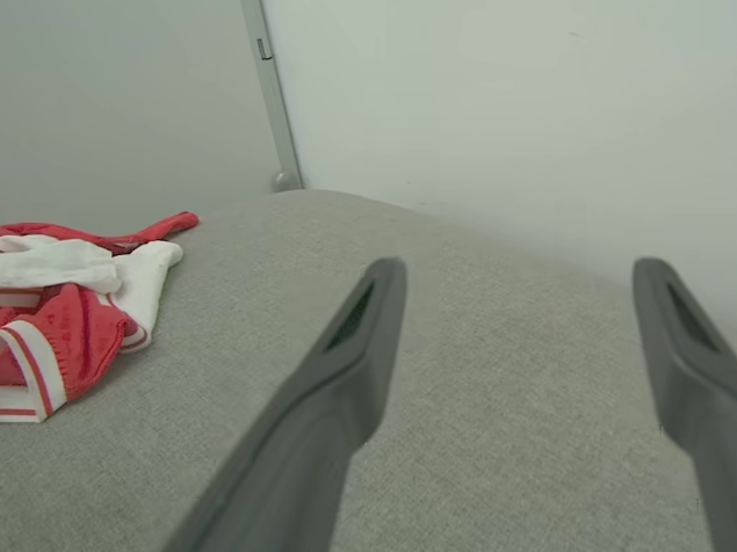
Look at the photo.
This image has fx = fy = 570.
What distance separates the point at (170, 302) from the camera? -> 47.7 cm
Okay, the point at (626, 51) versus the garment seen at (15, 318): which one's closer to the camera? -> the garment seen at (15, 318)
Measure the straight-line distance from the point at (626, 51) to the point at (498, 515). -> 43.8 cm
Where along the depth axis is the point at (547, 551), counting from the camera? -> 24.2 cm
What's the distance to the point at (284, 181) from the camera position? -> 104.7 cm
What's the depth of the point at (716, 354) in this frame? -> 7.4 cm
What is the direct line distance between the garment seen at (15, 318) and the point at (716, 354)? -> 41.5 cm
